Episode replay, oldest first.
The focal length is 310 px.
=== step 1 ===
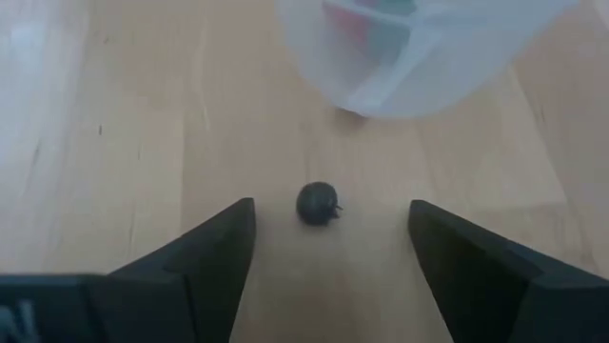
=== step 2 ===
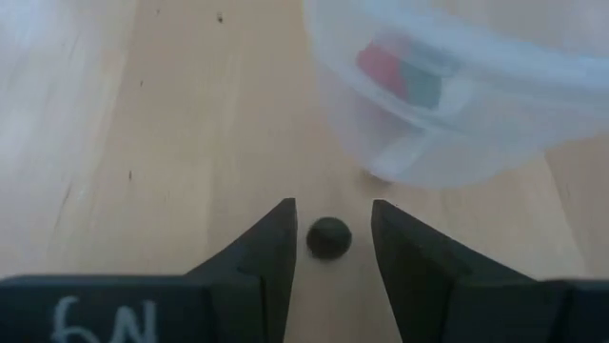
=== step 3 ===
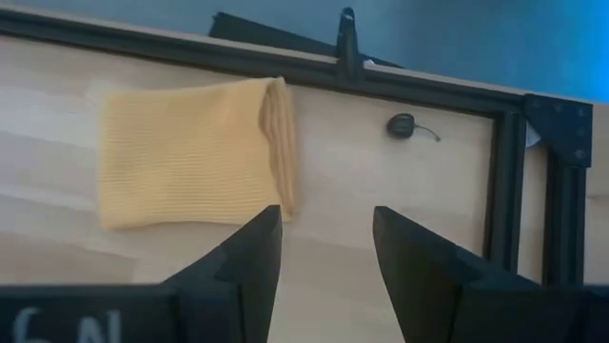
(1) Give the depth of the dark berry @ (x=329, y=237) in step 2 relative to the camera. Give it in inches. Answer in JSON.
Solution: {"answer_in": 4.6}
